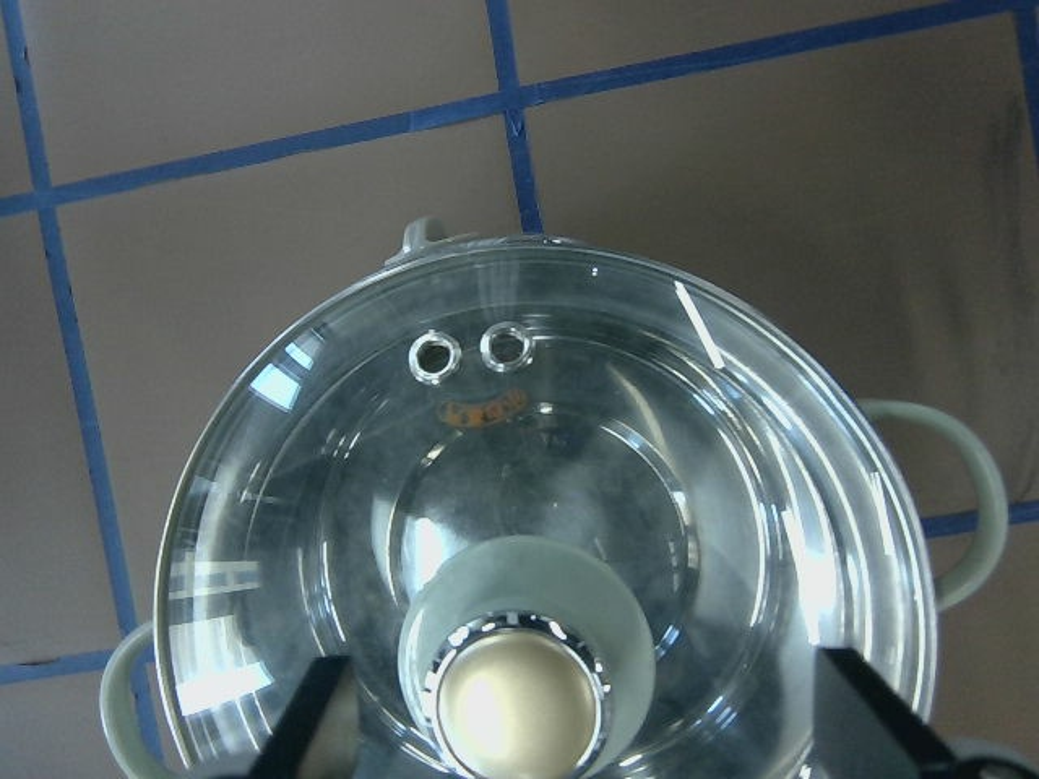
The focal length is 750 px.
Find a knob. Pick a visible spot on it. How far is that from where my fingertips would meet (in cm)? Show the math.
Where the fingertips would meet: at (580, 666), depth ≈ 16.0 cm
Knob: at (520, 700), depth ≈ 17.2 cm
Ahead = object depth - fingertip depth = 17.2 - 16.0 = 1.2 cm
Right of the fingertips ≈ -1.3 cm
Down from the fingertips ≈ 1.2 cm
Distance = √(ahead² + right² + down²) = √(1.2² + (-1.3)² + 1.2²) = 2.1 cm
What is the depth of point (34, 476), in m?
0.385
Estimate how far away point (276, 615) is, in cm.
26.8
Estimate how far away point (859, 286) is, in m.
0.353
